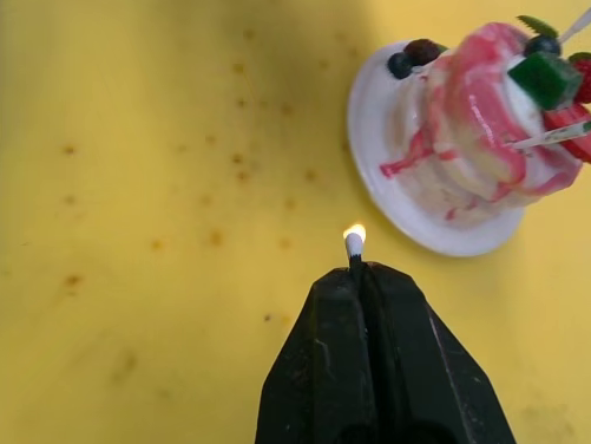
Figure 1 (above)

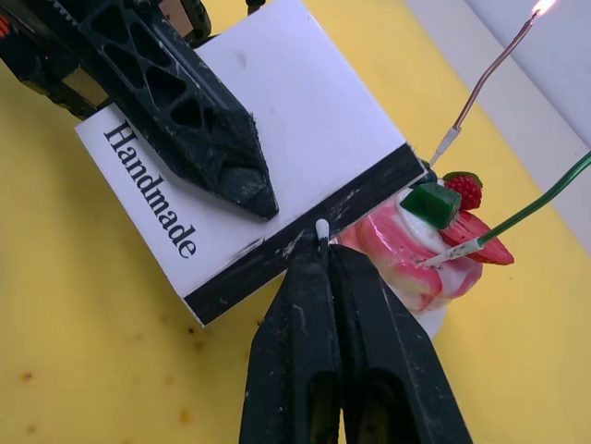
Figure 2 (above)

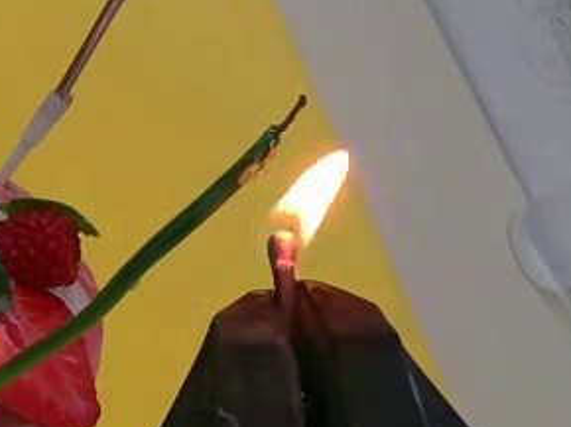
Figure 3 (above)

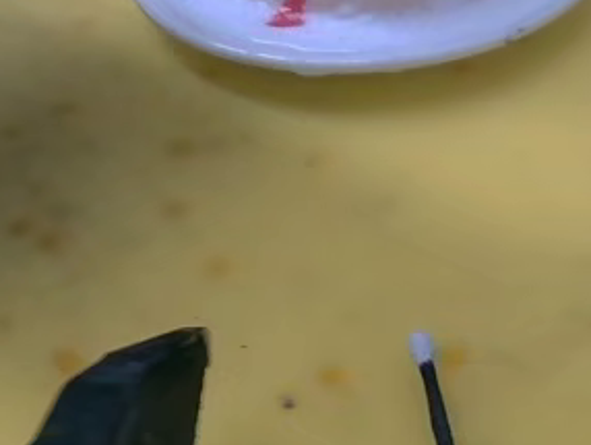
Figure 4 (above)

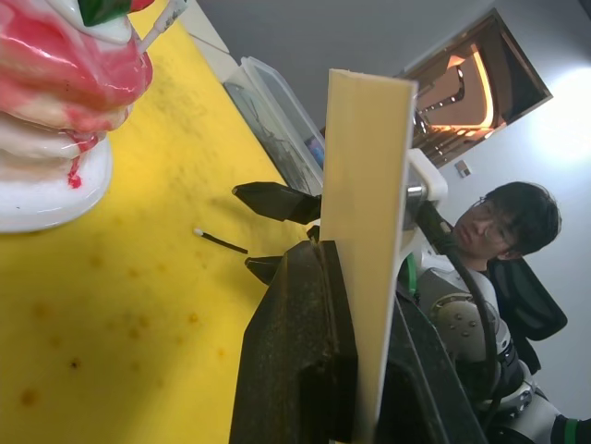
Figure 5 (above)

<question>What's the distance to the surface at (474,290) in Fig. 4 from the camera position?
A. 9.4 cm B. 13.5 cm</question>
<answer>B</answer>
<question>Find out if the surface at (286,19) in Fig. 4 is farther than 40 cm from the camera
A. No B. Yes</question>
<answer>A</answer>
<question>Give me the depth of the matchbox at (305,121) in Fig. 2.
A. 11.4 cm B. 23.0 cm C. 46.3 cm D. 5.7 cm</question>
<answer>A</answer>
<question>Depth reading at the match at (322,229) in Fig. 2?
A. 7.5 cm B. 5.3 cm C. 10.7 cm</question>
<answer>C</answer>
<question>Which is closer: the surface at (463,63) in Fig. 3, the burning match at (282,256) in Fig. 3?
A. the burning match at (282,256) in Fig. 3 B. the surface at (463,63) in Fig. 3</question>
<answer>A</answer>
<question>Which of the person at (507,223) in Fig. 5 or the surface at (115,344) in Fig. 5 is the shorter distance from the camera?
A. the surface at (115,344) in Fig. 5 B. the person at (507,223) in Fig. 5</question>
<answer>A</answer>
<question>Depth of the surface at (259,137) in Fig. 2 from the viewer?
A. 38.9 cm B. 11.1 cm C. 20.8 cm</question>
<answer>B</answer>
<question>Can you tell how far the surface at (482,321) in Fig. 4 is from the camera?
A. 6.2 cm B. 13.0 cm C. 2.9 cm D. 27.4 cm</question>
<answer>B</answer>
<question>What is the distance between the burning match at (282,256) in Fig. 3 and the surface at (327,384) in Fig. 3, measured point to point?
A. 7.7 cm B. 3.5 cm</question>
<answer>B</answer>
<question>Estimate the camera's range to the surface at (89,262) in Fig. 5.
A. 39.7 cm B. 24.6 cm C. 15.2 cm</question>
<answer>C</answer>
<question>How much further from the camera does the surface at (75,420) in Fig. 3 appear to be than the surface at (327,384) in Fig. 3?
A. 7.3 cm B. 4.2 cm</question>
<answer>A</answer>
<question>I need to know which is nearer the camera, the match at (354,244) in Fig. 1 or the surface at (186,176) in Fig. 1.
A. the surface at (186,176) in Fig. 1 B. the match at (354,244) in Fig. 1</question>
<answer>B</answer>
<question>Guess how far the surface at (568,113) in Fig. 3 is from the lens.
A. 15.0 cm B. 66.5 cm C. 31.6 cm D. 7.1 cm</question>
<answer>B</answer>
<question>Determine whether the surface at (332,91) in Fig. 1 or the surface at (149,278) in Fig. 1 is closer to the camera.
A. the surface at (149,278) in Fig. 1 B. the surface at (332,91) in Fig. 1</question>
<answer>A</answer>
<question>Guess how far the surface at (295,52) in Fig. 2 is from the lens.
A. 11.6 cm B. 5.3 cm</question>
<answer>A</answer>
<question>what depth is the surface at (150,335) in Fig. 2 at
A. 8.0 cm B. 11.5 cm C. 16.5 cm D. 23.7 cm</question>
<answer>C</answer>
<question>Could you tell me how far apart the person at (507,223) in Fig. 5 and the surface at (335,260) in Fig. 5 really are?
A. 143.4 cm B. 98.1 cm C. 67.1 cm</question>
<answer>B</answer>
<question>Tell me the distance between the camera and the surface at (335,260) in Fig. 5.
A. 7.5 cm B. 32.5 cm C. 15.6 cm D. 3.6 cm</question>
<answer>A</answer>
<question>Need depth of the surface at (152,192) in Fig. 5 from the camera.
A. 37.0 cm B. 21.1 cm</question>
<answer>B</answer>
